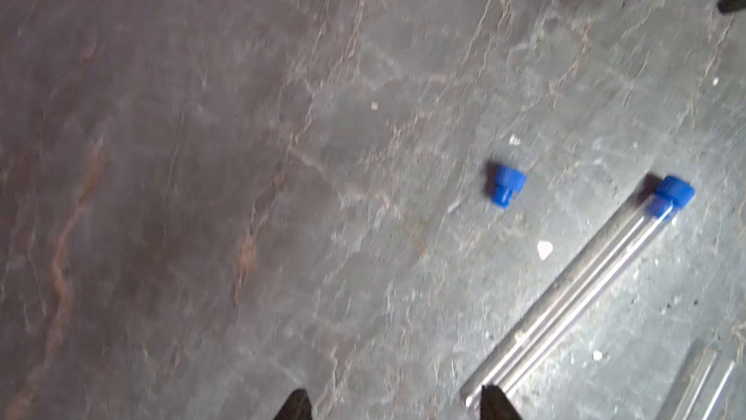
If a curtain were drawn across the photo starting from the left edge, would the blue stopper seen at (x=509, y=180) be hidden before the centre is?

no

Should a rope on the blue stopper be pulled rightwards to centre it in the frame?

no

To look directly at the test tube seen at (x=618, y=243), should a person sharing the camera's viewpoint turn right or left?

right

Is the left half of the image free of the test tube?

yes

